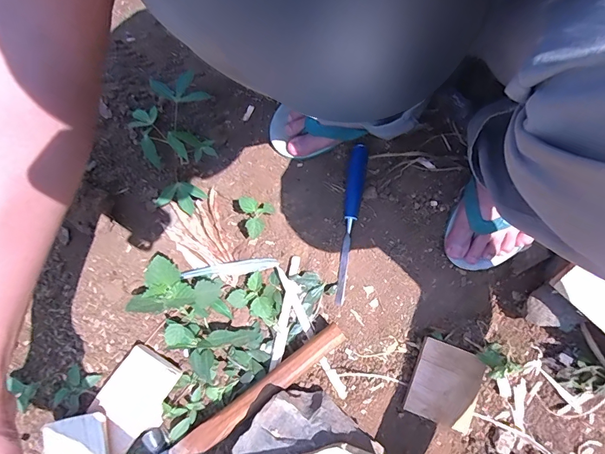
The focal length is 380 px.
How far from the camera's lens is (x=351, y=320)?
20.93 inches

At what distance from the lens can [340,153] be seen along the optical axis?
1.892 ft

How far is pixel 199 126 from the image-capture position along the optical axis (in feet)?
1.748

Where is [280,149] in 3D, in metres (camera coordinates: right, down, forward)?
(-0.032, -0.113, 0.557)

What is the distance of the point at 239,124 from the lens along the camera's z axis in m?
0.563

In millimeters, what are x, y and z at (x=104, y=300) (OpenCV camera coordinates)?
(-255, 95, 496)

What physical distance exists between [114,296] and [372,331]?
0.346 metres

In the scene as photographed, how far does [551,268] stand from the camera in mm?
520

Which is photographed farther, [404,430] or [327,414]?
[404,430]

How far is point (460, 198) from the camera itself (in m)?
0.554

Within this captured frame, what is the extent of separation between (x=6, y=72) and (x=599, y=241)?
0.328 meters

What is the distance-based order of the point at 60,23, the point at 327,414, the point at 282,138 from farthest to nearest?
the point at 282,138
the point at 327,414
the point at 60,23

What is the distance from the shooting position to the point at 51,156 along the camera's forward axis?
0.836ft

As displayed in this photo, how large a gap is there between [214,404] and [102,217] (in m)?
0.275

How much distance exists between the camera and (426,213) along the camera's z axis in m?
0.553

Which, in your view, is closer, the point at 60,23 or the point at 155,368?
the point at 60,23

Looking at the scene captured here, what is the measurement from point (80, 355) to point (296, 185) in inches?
14.14

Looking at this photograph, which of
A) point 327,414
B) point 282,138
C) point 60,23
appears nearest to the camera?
point 60,23

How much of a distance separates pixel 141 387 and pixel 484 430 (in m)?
0.433

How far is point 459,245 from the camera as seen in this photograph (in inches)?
20.55

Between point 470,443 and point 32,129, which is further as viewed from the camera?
point 470,443

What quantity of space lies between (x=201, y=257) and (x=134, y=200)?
0.113 meters

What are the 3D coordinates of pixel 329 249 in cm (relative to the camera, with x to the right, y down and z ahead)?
(3.7, 3.1, 54.0)
